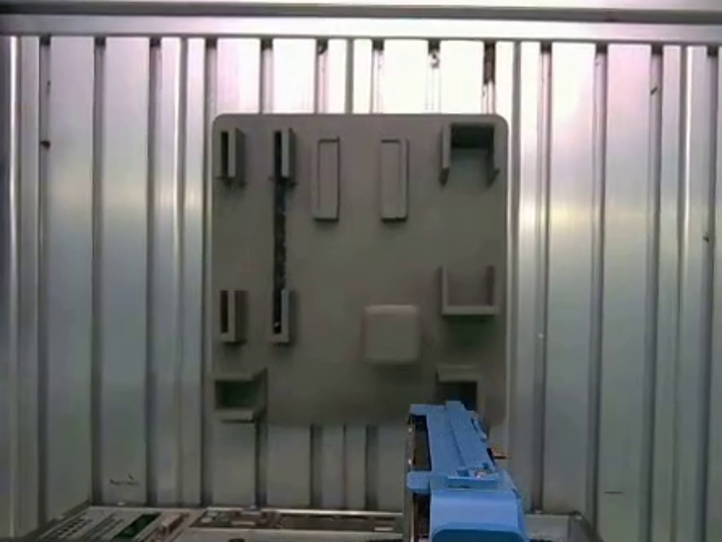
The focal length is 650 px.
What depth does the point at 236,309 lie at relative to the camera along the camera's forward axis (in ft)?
1.441

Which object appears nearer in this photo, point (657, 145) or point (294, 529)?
point (294, 529)

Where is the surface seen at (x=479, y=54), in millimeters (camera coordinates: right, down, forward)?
(85, -154, 465)

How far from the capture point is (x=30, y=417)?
0.479 meters

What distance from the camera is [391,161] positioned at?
447mm

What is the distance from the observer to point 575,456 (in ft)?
1.441

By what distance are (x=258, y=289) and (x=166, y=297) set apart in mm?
69

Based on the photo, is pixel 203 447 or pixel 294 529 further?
pixel 203 447

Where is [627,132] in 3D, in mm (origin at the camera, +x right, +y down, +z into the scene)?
(190, -100, 453)

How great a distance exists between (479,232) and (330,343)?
0.426 ft

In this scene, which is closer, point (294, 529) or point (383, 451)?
point (294, 529)

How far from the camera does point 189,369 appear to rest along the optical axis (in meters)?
0.469

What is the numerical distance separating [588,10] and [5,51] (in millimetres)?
418

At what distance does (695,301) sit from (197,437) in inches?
14.58

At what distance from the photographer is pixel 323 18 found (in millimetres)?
477

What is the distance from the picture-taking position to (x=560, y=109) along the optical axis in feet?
1.503

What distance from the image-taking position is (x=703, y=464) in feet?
1.414

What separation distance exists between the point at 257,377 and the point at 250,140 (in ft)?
0.543

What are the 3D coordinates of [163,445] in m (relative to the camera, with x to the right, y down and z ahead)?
(-0.142, 0.126, 0.468)

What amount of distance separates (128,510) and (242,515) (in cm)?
8.2

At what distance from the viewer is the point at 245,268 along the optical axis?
0.462 meters
